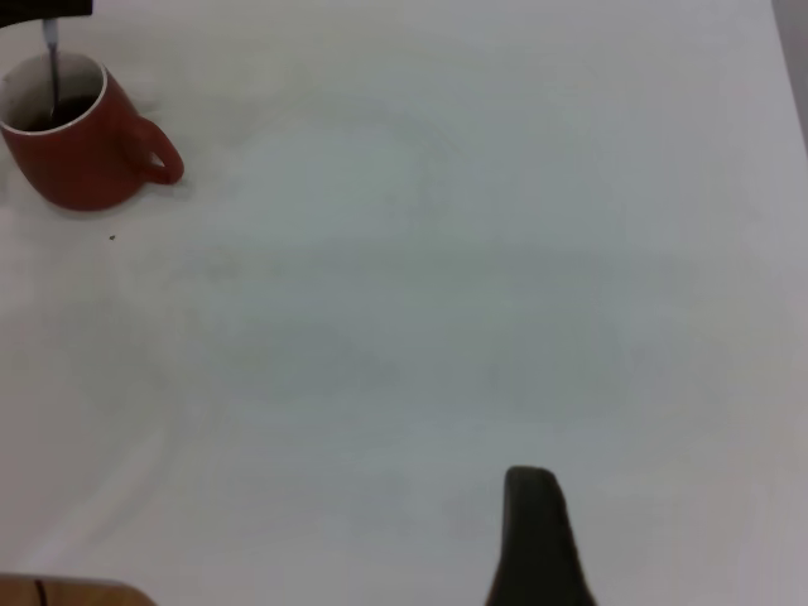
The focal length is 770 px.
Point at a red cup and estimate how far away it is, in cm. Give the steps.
Pixel: (82, 171)
Endpoints: (30, 182), (126, 97)
Size in the image = sqrt((126 - 30)^2 + (182 - 97)^2) = 128 px
Physical size ≈ 9.7 cm
Depth = focal length * physical size / size in the image = 770 * 9.7 / 128 = 58.4 cm
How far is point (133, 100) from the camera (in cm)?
64.2
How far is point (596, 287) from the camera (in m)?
0.544
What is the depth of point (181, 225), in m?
0.580
